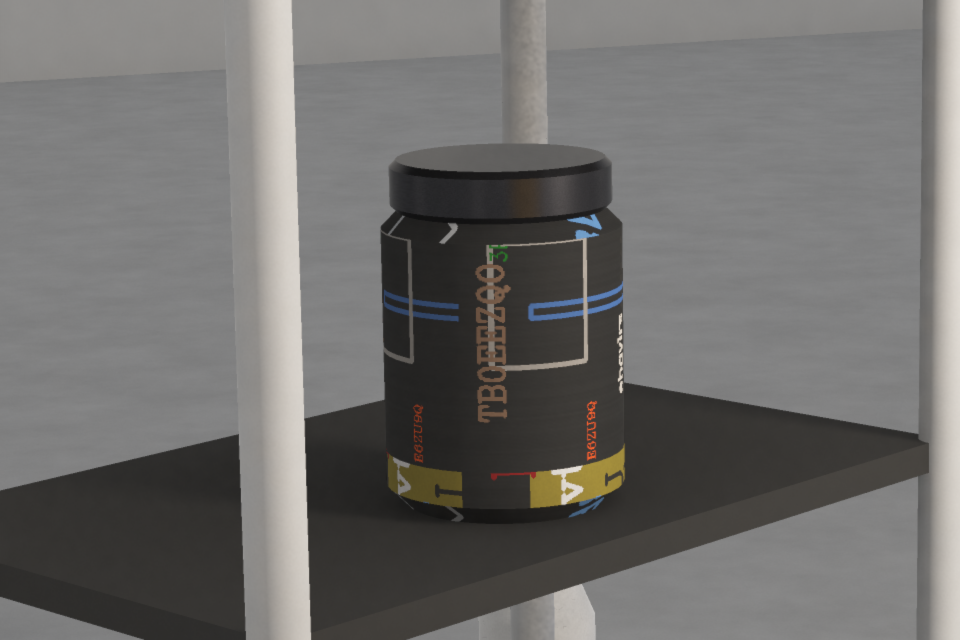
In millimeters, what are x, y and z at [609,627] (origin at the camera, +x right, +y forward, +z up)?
(60, 1364, -143)

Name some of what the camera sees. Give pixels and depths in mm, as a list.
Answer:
- jar [503,332]: 829 mm

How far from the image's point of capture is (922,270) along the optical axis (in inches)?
36.51

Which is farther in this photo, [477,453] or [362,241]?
[362,241]

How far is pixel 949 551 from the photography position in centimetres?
93.9

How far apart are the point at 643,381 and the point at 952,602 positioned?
954 millimetres

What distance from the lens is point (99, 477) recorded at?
0.910 metres

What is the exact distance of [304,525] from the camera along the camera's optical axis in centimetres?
72.8

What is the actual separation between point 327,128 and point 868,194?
2.493ft

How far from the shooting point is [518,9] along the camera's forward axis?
3.384ft

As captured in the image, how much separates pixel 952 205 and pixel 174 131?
2.349m

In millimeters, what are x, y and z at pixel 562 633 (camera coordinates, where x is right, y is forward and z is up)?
(31, 1101, -118)

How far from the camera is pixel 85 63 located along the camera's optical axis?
377.1 cm

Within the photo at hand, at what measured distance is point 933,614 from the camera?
3.097ft

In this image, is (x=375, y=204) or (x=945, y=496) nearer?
(x=945, y=496)

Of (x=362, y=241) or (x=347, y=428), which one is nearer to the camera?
(x=347, y=428)

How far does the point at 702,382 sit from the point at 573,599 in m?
0.791

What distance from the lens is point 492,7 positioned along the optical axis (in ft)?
13.010
